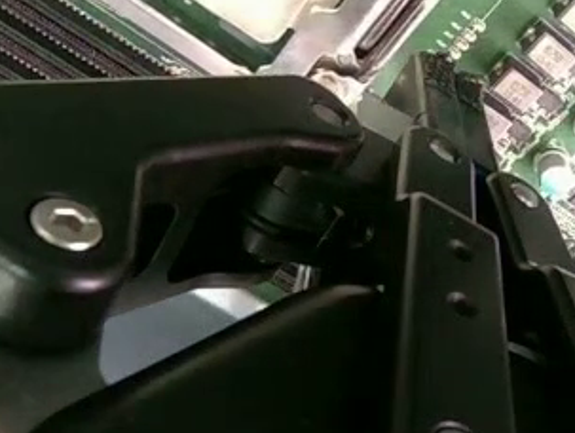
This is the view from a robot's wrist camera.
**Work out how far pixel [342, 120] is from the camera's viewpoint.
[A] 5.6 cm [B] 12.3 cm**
[B] 12.3 cm

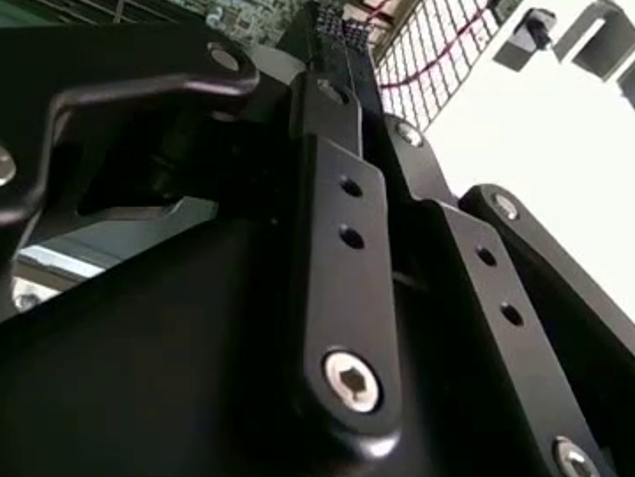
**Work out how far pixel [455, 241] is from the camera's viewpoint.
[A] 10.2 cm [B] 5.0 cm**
[A] 10.2 cm

